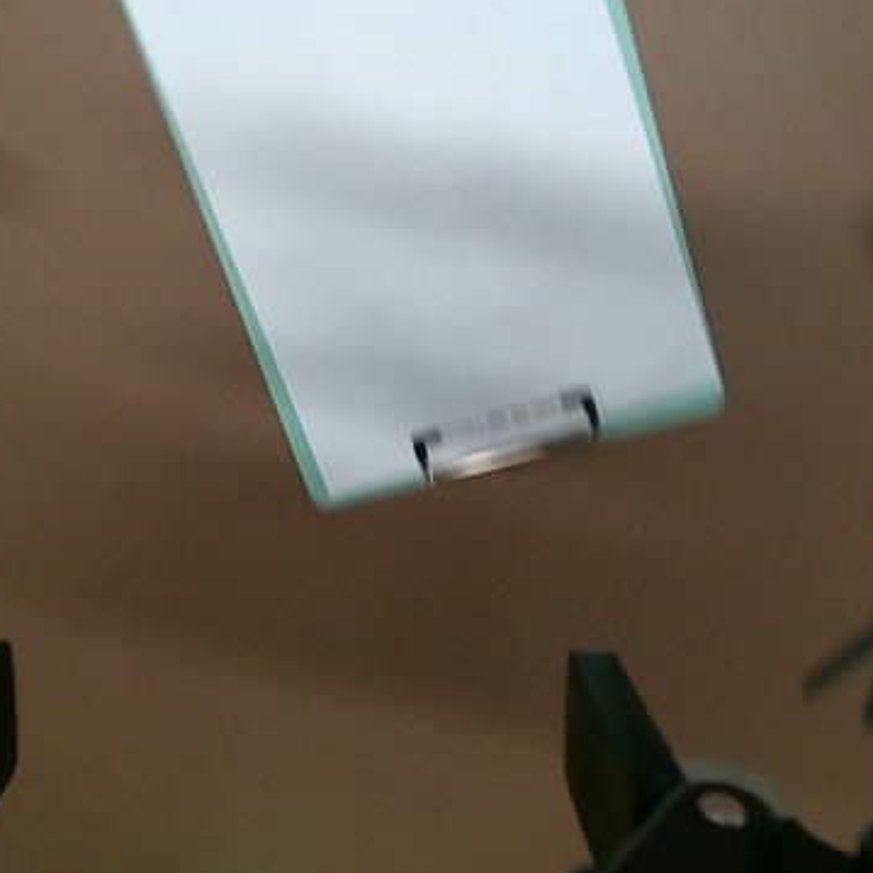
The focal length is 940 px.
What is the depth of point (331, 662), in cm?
54.4
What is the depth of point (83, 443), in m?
0.526
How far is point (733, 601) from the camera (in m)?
0.499
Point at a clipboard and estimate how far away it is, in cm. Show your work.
Pixel: (380, 20)
Endpoints: (214, 237), (641, 75)
Span in pixels = √((641 − 214)² + (237 − 75)²) = 457 px
Actual span ≈ 22.0 cm
Depth = focal length × actual span / span in pixels = 940 × 22.0 / 457 = 45.3 cm
